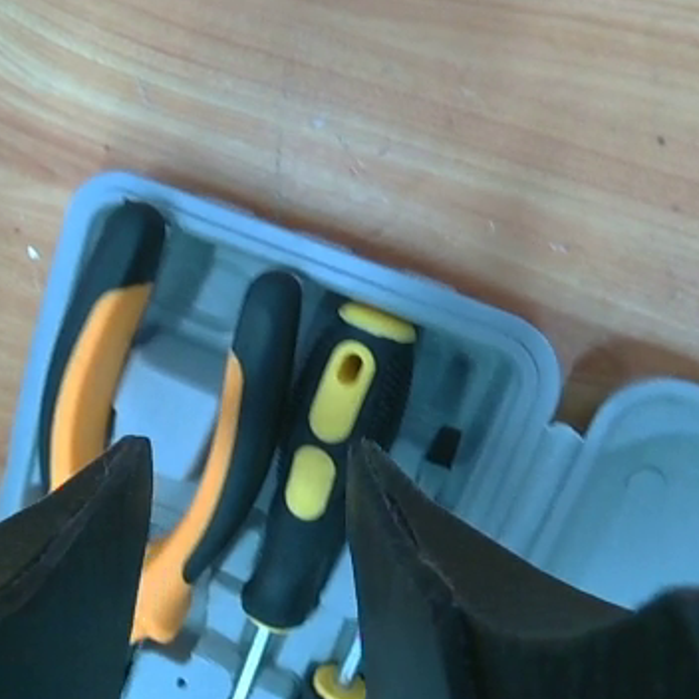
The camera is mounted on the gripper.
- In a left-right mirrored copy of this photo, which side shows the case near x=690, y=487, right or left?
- left
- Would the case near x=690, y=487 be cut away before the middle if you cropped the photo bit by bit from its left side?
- no
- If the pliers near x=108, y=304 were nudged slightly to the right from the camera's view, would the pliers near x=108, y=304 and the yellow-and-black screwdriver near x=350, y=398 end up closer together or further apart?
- closer together
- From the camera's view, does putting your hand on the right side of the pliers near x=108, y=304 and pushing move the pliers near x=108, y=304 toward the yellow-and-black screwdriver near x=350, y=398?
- no
